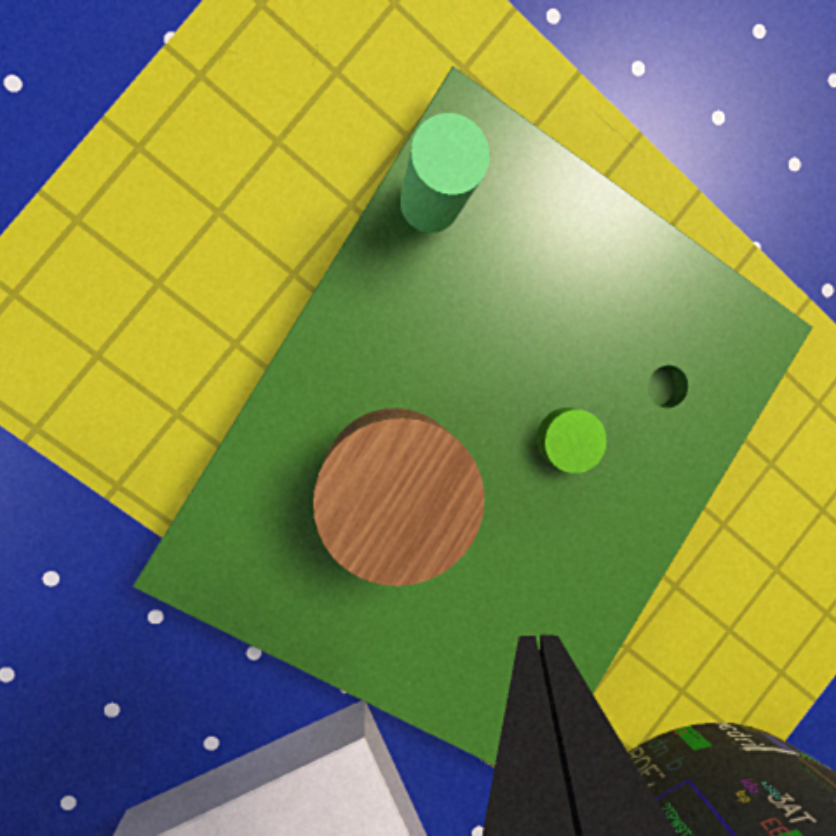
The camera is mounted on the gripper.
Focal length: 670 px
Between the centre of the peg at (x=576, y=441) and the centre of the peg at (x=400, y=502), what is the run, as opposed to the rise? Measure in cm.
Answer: about 5.9 centimeters
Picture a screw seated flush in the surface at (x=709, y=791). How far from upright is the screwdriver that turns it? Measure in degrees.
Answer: about 84°
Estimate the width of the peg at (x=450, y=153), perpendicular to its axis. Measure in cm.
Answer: about 1.9 centimeters
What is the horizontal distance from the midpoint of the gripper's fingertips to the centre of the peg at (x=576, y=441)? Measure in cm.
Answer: about 4.6 centimeters
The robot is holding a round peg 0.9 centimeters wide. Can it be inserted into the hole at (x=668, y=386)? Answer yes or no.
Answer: yes
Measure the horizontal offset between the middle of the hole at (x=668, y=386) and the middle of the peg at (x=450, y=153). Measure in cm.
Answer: about 10.2 centimeters
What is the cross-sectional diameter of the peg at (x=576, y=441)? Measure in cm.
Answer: about 2.1 centimeters
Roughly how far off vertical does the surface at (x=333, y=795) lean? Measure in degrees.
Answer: about 90°
